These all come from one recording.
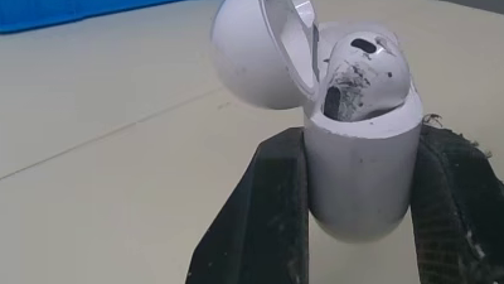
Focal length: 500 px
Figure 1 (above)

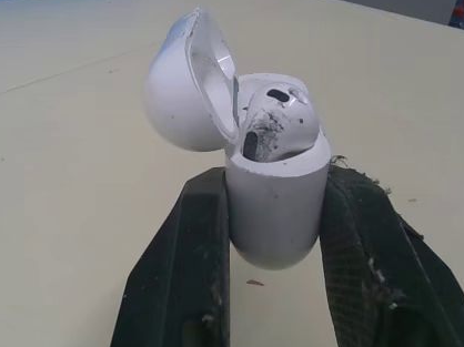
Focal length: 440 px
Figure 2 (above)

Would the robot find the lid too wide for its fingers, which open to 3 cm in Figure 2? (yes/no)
No

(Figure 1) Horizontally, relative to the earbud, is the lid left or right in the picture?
left

